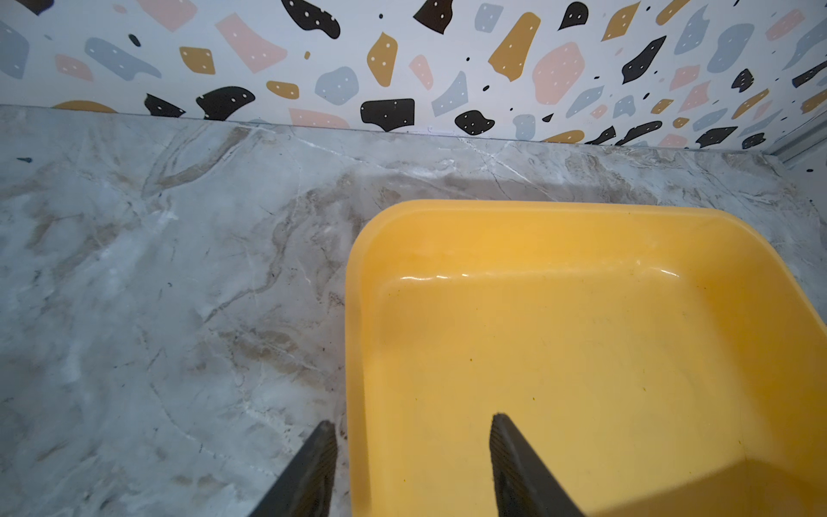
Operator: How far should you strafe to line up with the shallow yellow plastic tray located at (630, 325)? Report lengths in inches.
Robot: 7.3 inches to the right
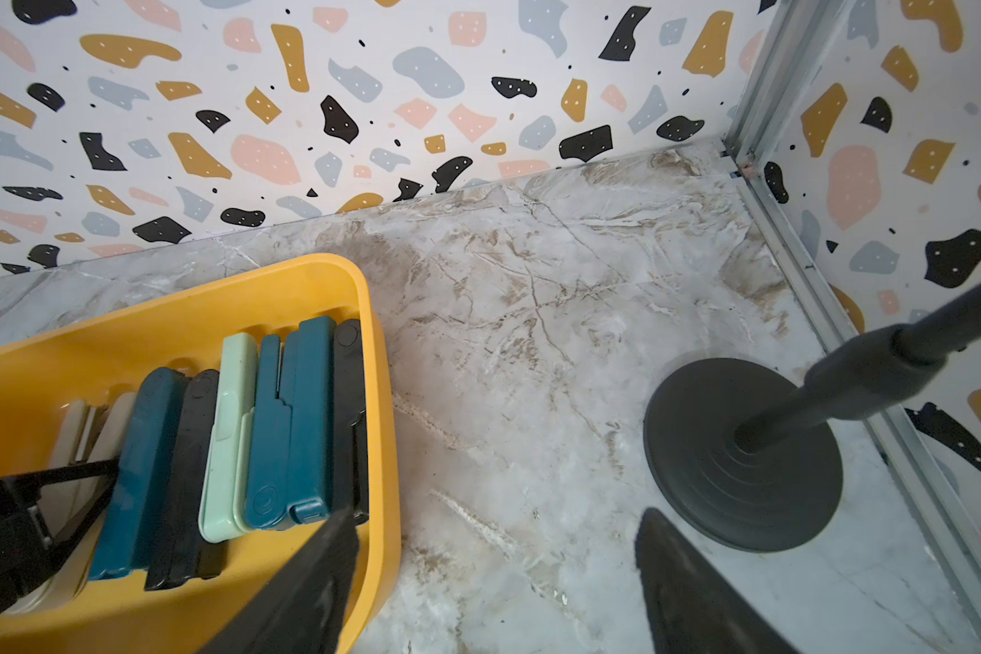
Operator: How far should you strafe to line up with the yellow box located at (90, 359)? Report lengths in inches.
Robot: 13.5 inches to the left
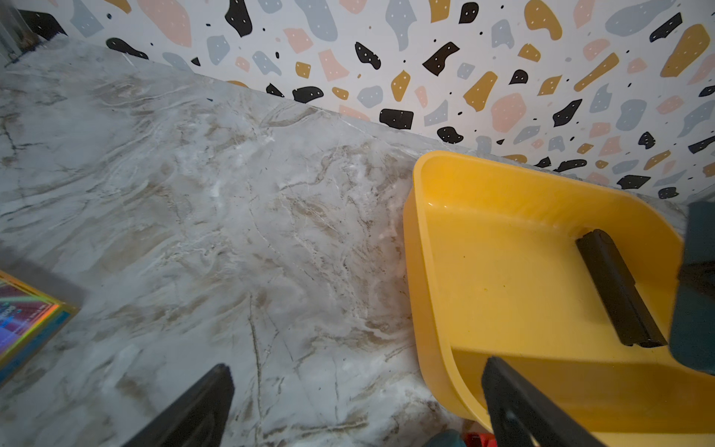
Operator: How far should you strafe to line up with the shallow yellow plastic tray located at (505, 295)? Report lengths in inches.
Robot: 6.7 inches to the right
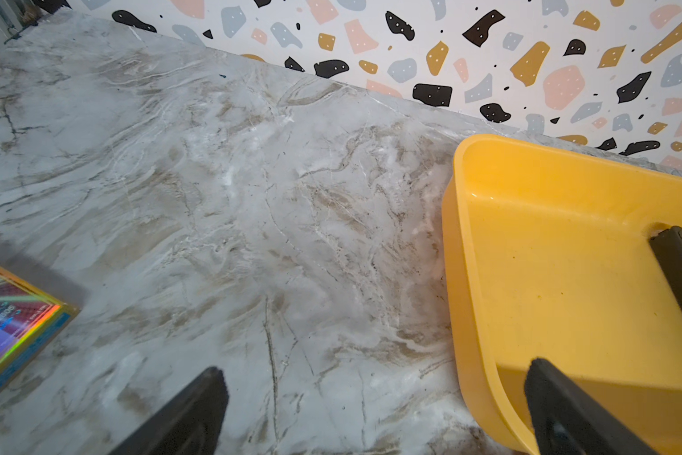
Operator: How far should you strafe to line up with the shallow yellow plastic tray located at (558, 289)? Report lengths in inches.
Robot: 7.2 inches to the right
